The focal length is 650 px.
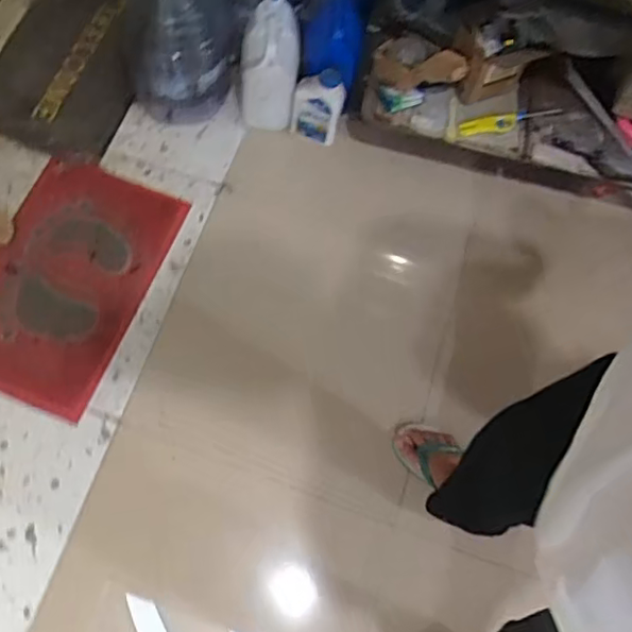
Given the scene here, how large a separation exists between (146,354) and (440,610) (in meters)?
0.780

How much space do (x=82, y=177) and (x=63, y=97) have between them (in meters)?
0.256

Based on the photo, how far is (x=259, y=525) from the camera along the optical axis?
144.6 cm

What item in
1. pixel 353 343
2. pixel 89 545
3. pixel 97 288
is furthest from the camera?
pixel 353 343

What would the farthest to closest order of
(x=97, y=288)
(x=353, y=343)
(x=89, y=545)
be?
(x=353, y=343) > (x=97, y=288) > (x=89, y=545)

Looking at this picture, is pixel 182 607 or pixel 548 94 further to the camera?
pixel 548 94

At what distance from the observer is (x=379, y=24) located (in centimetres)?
146.9

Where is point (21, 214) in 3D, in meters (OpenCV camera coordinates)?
(-0.689, -0.238, 1.461)

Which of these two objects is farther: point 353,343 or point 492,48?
point 353,343

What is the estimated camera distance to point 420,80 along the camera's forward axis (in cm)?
149.1

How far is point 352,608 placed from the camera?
1.311m

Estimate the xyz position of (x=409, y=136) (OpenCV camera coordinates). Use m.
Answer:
(0.215, -0.416, 1.504)

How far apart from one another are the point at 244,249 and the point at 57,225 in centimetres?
43.9

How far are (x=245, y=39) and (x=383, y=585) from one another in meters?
1.237

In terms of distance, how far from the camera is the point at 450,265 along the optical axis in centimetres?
174.8

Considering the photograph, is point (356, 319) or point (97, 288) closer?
point (97, 288)

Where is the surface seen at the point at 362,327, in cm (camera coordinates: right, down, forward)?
(11.7, 2.8, 168.9)

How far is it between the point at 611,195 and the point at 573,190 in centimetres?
9.3

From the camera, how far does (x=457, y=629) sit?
4.257ft

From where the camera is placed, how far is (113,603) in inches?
50.41

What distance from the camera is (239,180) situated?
155.7 cm

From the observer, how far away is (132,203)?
1516 mm

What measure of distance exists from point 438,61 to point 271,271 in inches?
24.56
